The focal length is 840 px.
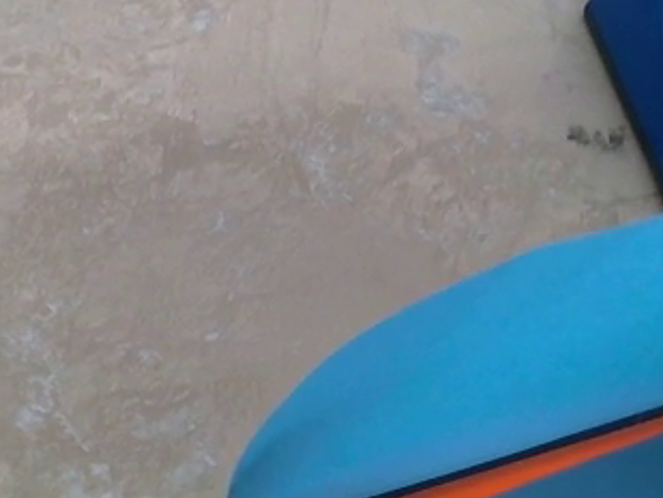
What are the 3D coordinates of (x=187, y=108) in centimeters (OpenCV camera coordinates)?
(-6.5, -6.4, 37.5)

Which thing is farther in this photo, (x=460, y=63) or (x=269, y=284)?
(x=460, y=63)

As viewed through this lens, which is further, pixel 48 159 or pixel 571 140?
pixel 571 140

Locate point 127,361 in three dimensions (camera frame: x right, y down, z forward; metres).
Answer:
(-0.076, 0.042, 0.305)

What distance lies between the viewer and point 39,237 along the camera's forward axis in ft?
1.06

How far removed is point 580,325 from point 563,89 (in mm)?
336

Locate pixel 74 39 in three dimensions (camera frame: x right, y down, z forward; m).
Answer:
(-0.121, -0.099, 0.382)

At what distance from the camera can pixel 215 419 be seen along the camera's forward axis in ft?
0.99

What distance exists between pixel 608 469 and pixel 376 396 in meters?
0.07

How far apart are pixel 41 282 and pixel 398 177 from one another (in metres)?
0.16

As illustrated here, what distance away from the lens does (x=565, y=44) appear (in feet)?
1.47

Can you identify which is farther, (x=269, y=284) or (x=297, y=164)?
(x=297, y=164)

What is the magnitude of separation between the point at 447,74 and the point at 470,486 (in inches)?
11.91

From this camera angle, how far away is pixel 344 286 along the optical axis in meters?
0.34

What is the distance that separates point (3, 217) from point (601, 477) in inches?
9.97

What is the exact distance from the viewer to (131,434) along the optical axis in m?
0.29

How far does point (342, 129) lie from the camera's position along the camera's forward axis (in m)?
0.39

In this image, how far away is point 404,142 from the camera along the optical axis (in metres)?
0.39

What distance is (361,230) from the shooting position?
0.36 metres

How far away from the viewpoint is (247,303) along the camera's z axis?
0.33 m

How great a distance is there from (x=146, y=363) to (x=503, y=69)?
0.24 meters

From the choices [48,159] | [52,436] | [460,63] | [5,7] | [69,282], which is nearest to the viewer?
[52,436]

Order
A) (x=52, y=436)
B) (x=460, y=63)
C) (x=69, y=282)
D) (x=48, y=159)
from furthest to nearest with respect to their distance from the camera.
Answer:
(x=460, y=63), (x=48, y=159), (x=69, y=282), (x=52, y=436)
